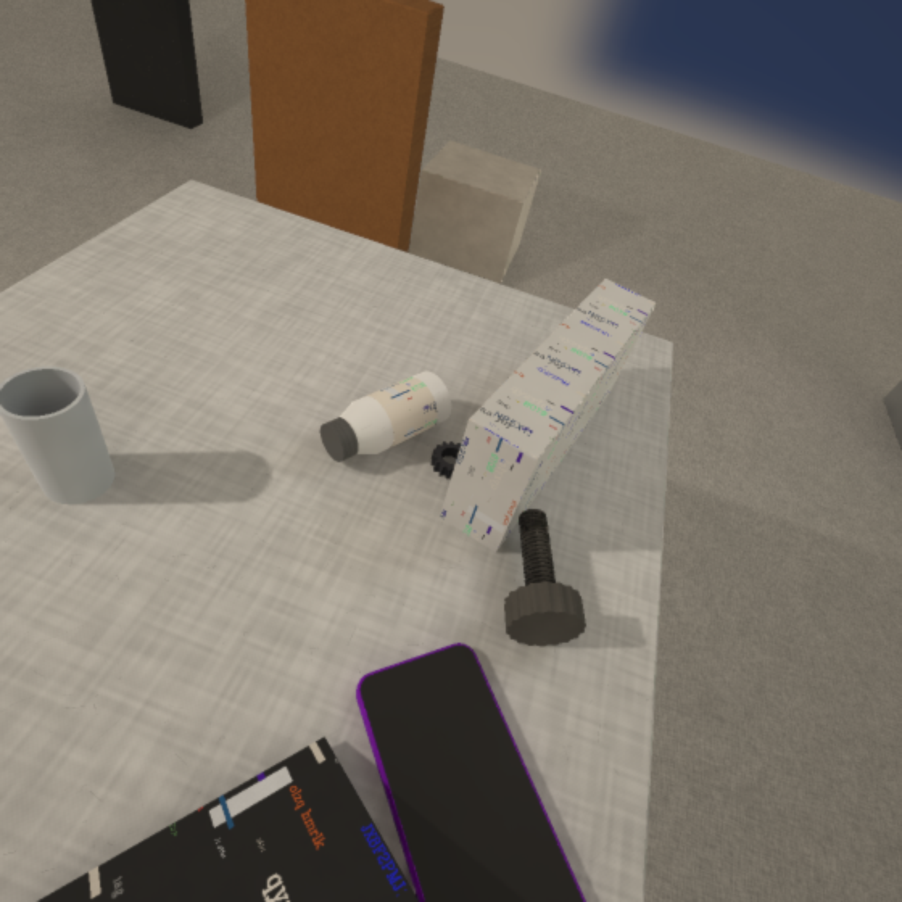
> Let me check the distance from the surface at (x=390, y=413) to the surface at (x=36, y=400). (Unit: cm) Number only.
21.9
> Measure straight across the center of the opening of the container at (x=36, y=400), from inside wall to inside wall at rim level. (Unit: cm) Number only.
3.9
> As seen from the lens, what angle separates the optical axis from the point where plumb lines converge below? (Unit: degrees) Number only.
43
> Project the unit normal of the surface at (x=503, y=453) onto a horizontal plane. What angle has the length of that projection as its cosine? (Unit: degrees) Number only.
0
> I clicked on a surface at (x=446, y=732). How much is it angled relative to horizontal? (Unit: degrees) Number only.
0
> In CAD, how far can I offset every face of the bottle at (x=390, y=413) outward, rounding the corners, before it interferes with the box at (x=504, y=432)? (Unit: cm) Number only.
4.3
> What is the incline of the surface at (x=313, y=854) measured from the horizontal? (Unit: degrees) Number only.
27
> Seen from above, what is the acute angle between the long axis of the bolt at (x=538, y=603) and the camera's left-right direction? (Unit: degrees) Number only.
90
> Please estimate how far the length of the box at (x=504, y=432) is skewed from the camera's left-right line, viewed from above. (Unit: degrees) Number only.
58
